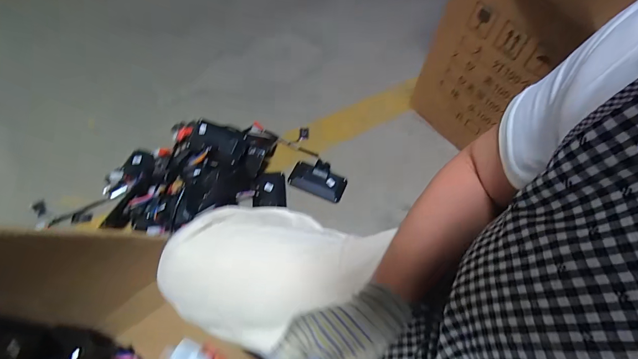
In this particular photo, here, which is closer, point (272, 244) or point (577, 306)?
point (577, 306)

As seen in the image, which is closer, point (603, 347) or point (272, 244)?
point (603, 347)

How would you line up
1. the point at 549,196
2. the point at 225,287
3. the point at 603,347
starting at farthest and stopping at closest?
the point at 225,287
the point at 549,196
the point at 603,347

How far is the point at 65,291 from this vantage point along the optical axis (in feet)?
1.71

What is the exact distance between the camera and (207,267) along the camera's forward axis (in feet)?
1.27

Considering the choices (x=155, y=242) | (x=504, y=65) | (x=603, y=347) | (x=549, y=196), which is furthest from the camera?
(x=504, y=65)

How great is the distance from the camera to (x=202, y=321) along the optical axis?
39.3 centimetres

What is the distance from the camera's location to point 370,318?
0.906ft

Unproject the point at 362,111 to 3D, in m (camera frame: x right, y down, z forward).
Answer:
(0.169, -0.265, 1.275)

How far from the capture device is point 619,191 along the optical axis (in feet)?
0.56

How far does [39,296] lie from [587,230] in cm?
68.5

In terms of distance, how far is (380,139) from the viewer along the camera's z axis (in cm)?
102.1

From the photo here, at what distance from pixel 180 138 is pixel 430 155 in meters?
0.77

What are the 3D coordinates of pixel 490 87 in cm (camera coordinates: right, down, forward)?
(45.0, -24.1, 86.3)

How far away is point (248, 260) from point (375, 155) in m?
0.68

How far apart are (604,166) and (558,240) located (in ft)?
0.15

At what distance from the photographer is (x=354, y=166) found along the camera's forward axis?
3.241 feet

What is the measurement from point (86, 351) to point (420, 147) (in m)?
0.93

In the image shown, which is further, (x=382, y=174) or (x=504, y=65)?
(x=382, y=174)

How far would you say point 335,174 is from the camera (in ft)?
3.21

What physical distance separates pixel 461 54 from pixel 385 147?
0.33m

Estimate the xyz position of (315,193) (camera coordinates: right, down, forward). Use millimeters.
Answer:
(-10, 39, 956)

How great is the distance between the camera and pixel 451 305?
0.24 m
